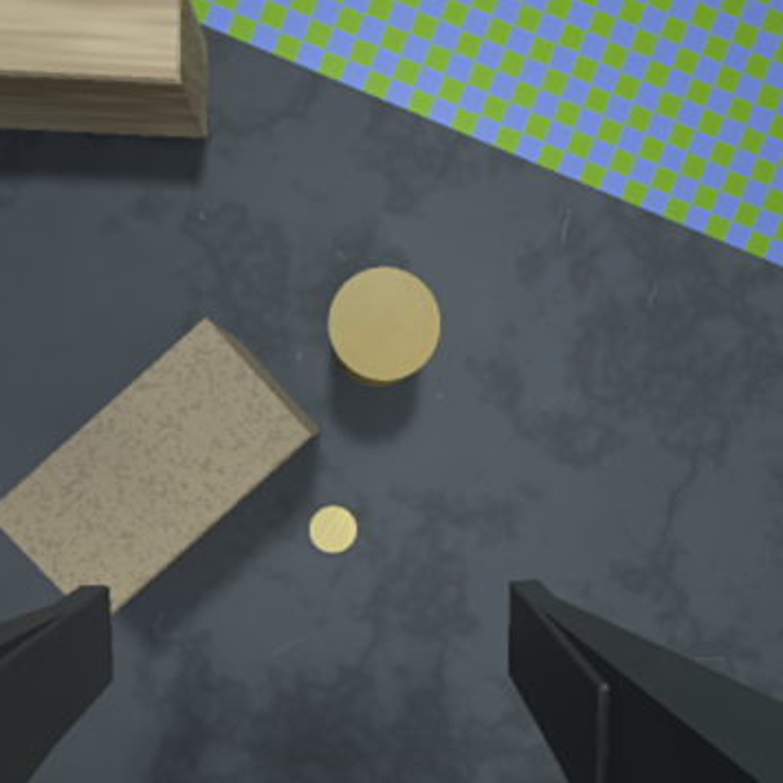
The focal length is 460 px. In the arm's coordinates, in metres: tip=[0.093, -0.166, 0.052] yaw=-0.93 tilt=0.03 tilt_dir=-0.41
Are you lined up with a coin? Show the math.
Coin: at (333, 528)
Going straight down, the gripper lands at: (327, 520)
Offset right in the picture ≈ 0.002 m
Offset up in the picture ≈ -0.004 m
Picture right, in the arm's axes = (cos(yaw), sin(yaw)) = (cos(-0.93), sin(-0.93)) = (0.598, -0.802)
Picture up, in the arm's axes = (-sin(yaw), cos(yaw)) = (0.802, 0.598)
Move = offset right * picture right + offset up * picture up = 0.002 * (0.598, -0.802) + (-0.004) * (0.802, 0.598) = (-0.002, -0.004) m
Target = tip + move = (0.093, -0.166) + (-0.002, -0.004) = (0.091, -0.170) m
Distance to move = sqrt((-0.002)^2 + (-0.004)^2) = 0.004 m
Lined up (within 0.02 m)? 0.004 < 0.02, so yes
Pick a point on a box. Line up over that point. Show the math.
Box: at (155, 467)
Going straight down, the gripper lands at: (327, 520)
Offset right in the picture ≈ -0.051 m
Offset up in the picture ≈ 0.029 m
Picture right, in the arm's axes = (cos(yaw), sin(yaw)) = (cos(-0.93), sin(-0.93)) = (0.598, -0.802)
Picture up, in the arm's axes = (-sin(yaw), cos(yaw)) = (0.802, 0.598)
Move = offset right * picture right + offset up * picture up = -0.051 * (0.598, -0.802) + 0.029 * (0.802, 0.598) = (-0.007, 0.058) m
Target = tip + move = (0.093, -0.166) + (-0.007, 0.058) = (0.086, -0.108) m
Distance to move = sqrt((-0.007)^2 + 0.058^2) = 0.058 m
Lined up before the move (within 0.02 m)? 0.058 >= 0.02, so no
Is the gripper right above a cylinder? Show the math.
Cylinder: at (383, 326)
Going straight down, the gripper lands at: (327, 520)
Offset right in the picture ≈ 0.021 m
Offset up in the picture ≈ 0.073 m
Picture right, in the arm's axes = (cos(yaw), sin(yaw)) = (cos(-0.93), sin(-0.93)) = (0.598, -0.802)
Picture up, in the arm's axes = (-sin(yaw), cos(yaw)) = (0.802, 0.598)
Move = offset right * picture right + offset up * picture up = 0.021 * (0.598, -0.802) + 0.073 * (0.802, 0.598) = (0.071, 0.027) m
Target = tip + move = (0.093, -0.166) + (0.071, 0.027) = (0.164, -0.139) m
Distance to move = sqrt(0.071^2 + 0.027^2) = 0.076 m
Lined up (within 0.02 m)? 0.076 >= 0.02, so no
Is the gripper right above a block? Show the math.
Block: at (47, 47)
Going straight down, the gripper lands at: (327, 520)
Offset right in the picture ≈ -0.088 m
Offset up in the picture ≈ 0.166 m
Picture right, in the arm's axes = (cos(yaw), sin(yaw)) = (cos(-0.93), sin(-0.93)) = (0.598, -0.802)
Picture up, in the arm's axes = (-sin(yaw), cos(yaw)) = (0.802, 0.598)
Move = offset right * picture right + offset up * picture up = -0.088 * (0.598, -0.802) + 0.166 * (0.802, 0.598) = (0.081, 0.170) m
Target = tip + move = (0.093, -0.166) + (0.081, 0.170) = (0.174, 0.004) m
Distance to move = sqrt(0.081^2 + 0.170^2) = 0.188 m
Lined up (within 0.02 m)? 0.188 >= 0.02, so no
